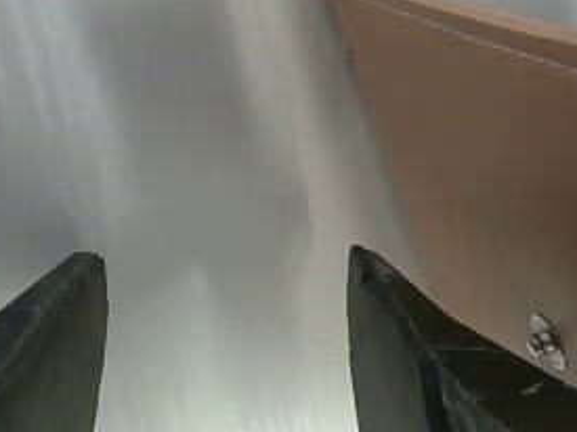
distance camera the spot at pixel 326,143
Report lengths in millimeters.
167 mm
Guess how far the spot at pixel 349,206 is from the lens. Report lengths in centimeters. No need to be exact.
17 cm
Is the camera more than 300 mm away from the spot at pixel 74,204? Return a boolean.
false
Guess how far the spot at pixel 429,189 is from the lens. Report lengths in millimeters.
150 mm
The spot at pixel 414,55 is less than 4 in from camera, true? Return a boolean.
false
